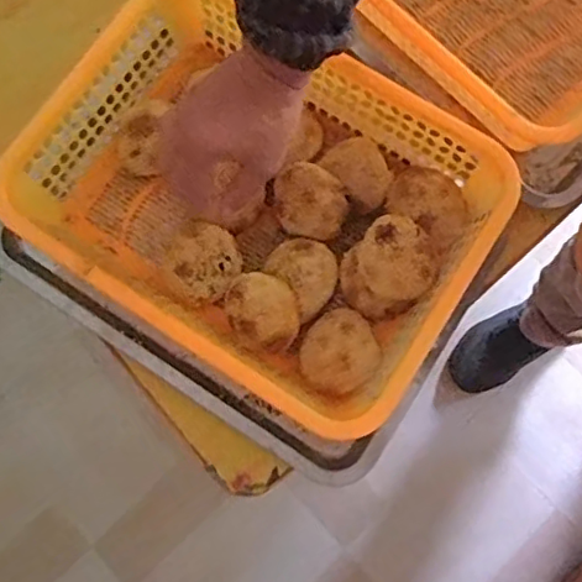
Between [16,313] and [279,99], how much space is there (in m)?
1.03

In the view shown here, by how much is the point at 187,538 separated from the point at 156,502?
0.08 metres

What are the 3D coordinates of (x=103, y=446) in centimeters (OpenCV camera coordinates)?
(-34.3, 28.3, 132.1)

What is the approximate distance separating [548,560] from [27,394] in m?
0.98

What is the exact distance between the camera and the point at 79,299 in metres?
0.60

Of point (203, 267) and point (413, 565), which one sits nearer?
point (203, 267)

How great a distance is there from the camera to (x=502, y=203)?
1.745 ft

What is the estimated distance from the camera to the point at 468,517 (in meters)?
1.24

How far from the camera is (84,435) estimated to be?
4.367 ft

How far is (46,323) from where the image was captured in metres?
1.37

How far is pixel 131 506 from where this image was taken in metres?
1.27

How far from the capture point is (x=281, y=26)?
44.4 cm

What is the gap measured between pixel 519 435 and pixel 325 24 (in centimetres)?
99.2

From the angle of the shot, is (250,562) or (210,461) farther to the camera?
(250,562)

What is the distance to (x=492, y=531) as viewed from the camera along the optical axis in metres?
1.23

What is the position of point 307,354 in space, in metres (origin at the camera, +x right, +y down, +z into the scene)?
(0.013, 0.050, 0.561)

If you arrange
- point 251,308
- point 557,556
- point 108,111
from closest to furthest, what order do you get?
1. point 251,308
2. point 108,111
3. point 557,556

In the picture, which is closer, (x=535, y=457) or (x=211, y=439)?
(x=211, y=439)

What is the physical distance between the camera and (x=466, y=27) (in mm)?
655

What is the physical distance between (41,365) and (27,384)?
0.140 feet

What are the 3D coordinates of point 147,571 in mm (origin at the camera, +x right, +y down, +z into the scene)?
(-239, 469, 1222)

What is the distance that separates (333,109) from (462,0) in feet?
0.60

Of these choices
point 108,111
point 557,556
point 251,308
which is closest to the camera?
point 251,308
